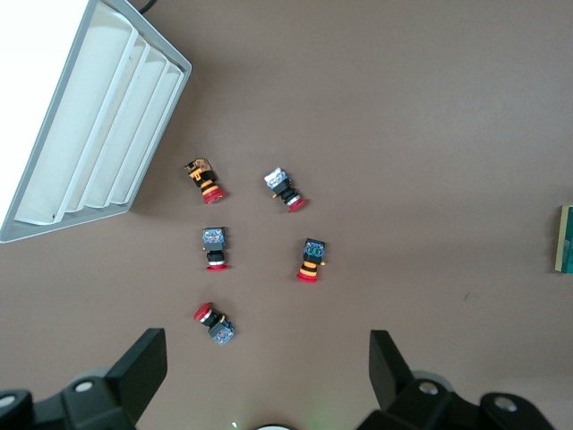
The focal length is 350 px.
What is the distance between the camera and pixel (352, 103)?
Answer:
60.4 cm
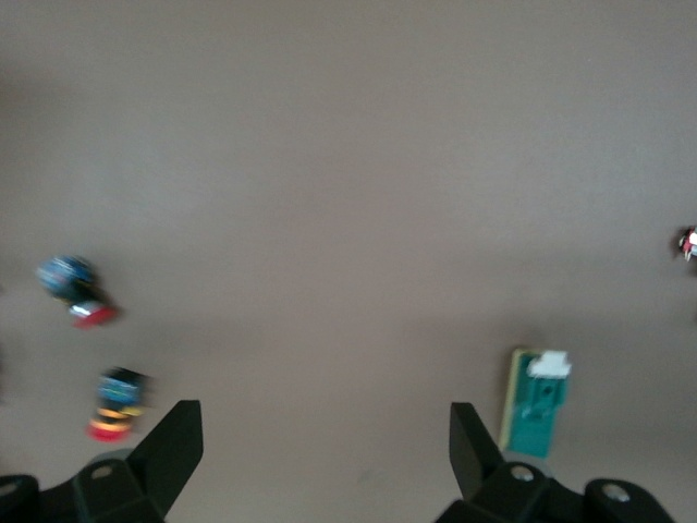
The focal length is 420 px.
What is the distance between the camera and pixel (347, 496)?
Answer:
51.3 cm
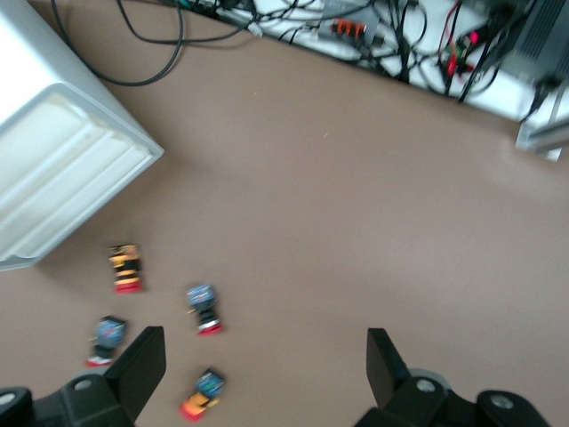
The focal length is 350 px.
What is the distance between the camera and pixel (286, 116)?
Answer:
58.5 cm
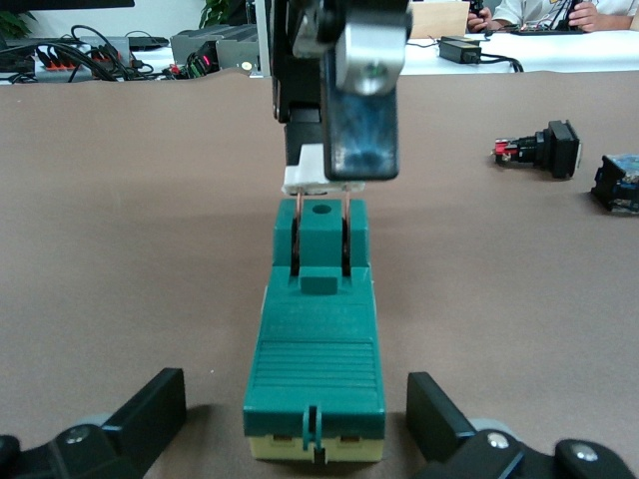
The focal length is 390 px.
What is the distance between the camera and pixel (494, 292)?
Answer:
20.0 cm
